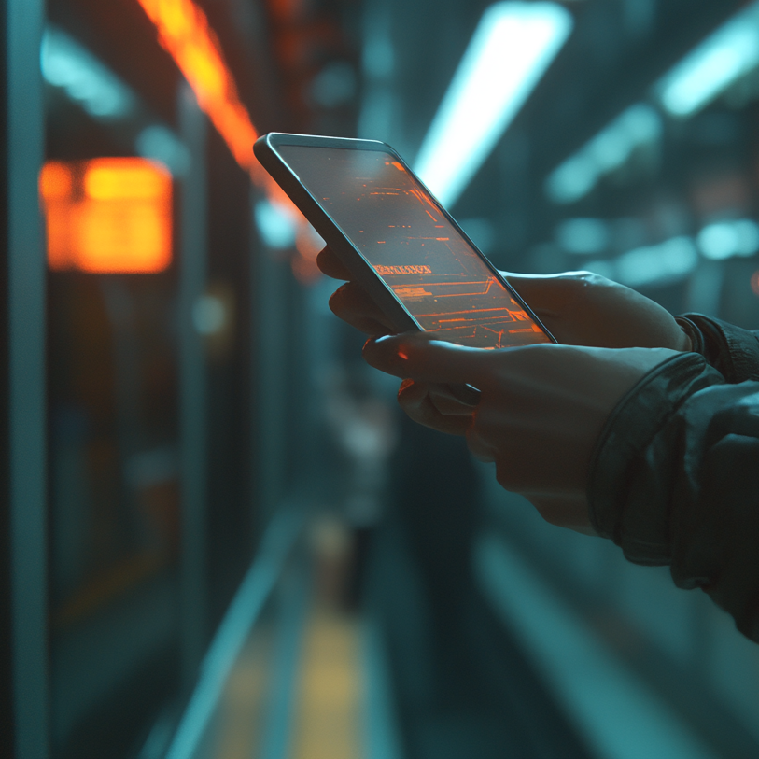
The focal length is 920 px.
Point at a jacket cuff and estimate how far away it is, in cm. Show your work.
Position in the image: (643, 458)
Opposite edges: (620, 545), (671, 358)
Size in the image = sqrt((671 - 620)**2 + (545 - 358)**2) = 194 px
Real size ~ 8.5 cm
Depth = focal length * real size / size in the image = 920 * 8.5 / 194 = 40.3 cm
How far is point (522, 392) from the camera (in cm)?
42.4
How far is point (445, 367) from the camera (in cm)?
43.0
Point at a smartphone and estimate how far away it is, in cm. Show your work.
Position in the image: (397, 241)
Opposite edges: (271, 132), (520, 344)
Size in the image = sqrt((520 - 271)**2 + (344 - 132)**2) = 327 px
Real size ~ 17.8 cm
Depth = focal length * real size / size in the image = 920 * 17.8 / 327 = 50.1 cm
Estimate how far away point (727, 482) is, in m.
0.38
